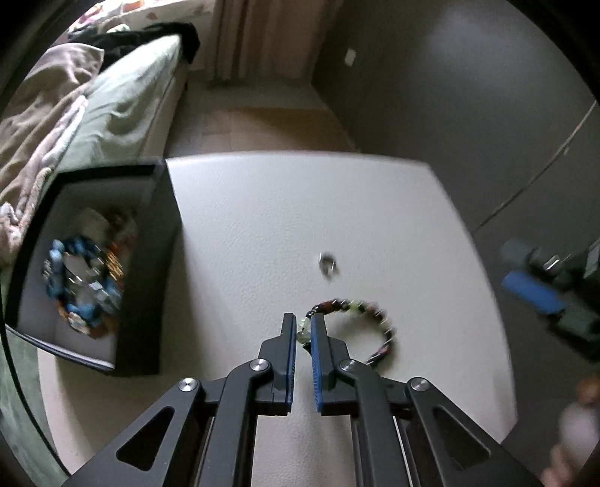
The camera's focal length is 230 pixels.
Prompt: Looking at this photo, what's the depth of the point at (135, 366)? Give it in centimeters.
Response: 7.7

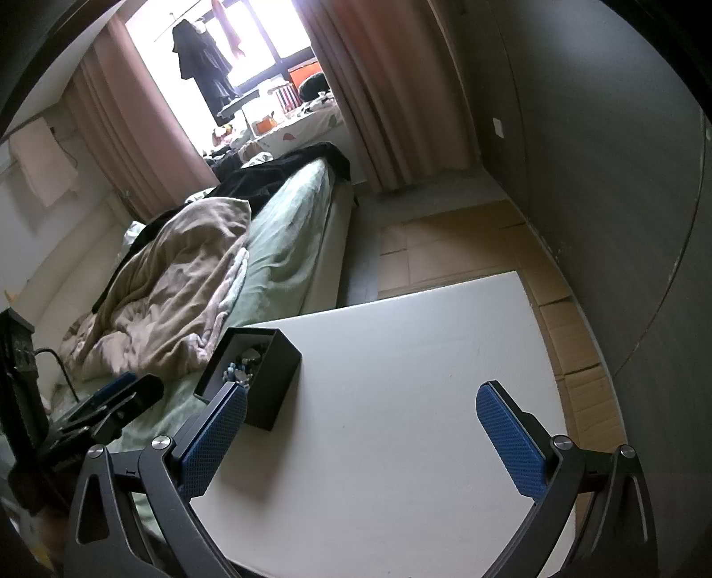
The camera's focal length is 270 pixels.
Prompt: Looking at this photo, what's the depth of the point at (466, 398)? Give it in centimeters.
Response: 23.3

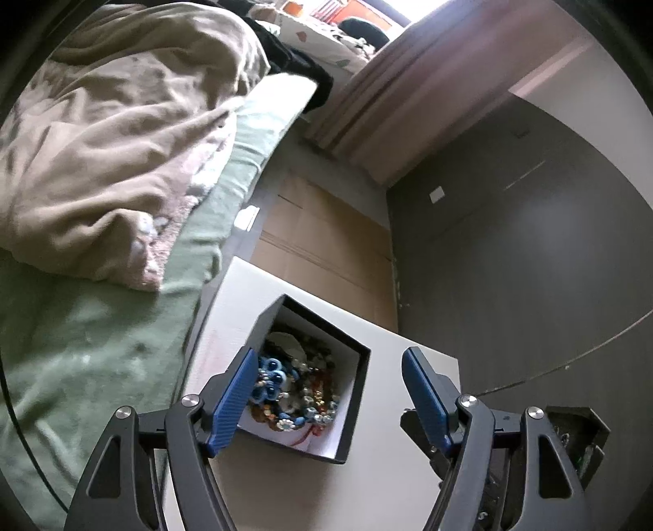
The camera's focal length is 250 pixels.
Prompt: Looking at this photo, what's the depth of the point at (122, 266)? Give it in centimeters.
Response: 15.8

